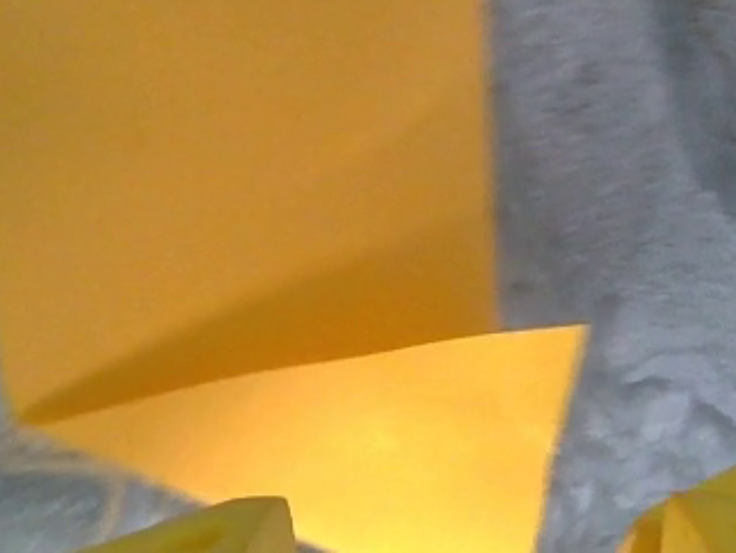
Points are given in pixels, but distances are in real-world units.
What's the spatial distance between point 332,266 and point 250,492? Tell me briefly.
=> Around 4.3cm, point to point.
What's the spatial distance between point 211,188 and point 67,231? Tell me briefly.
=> Around 2.4cm, point to point.
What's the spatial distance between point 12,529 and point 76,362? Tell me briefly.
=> Around 2.7cm, point to point.
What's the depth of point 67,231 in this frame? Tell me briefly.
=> It's about 13.8cm away.
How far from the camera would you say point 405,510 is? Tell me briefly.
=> Roughly 18.9cm.
